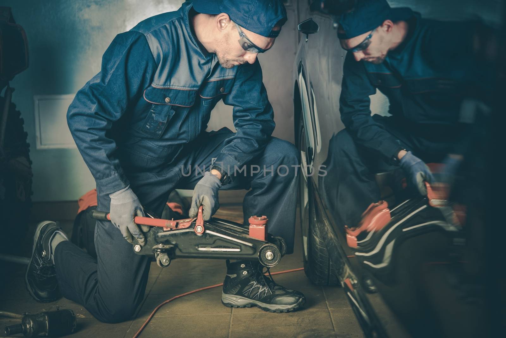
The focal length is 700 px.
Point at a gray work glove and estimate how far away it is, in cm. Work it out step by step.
Location: (127, 214)
Opposite edges: (119, 190), (141, 245)
Size in the image = √((141 − 119)² + (245 − 190)²) = 59 px
Actual size ≈ 19.8 cm
Distance from the camera = focal length × actual size ÷ size in the image = 700 × 19.8 ÷ 59 = 234.9 cm
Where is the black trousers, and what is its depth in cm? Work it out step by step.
Location: (154, 189)
Opposite edges: (60, 288), (295, 150)
Size in the image = √((295 − 60)² + (288 − 150)²) = 273 px
Actual size ≈ 100.2 cm
Distance from the camera = focal length × actual size ÷ size in the image = 700 × 100.2 ÷ 273 = 256.9 cm
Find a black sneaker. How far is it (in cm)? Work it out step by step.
Location: (257, 290)
Opposite edges: (225, 278), (302, 305)
Size in the image = √((302 − 225)² + (305 − 278)²) = 82 px
Actual size ≈ 30.1 cm
Distance from the camera = focal length × actual size ÷ size in the image = 700 × 30.1 ÷ 82 = 257.0 cm
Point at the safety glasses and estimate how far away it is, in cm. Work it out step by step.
Location: (248, 42)
Opposite edges: (235, 26), (264, 52)
Size in the image = √((264 − 235)² + (52 − 26)²) = 39 px
Actual size ≈ 13.0 cm
Distance from the camera = focal length × actual size ÷ size in the image = 700 × 13.0 ÷ 39 = 233.3 cm
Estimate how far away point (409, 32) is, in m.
1.468
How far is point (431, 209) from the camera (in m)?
1.437
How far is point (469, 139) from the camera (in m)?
1.364
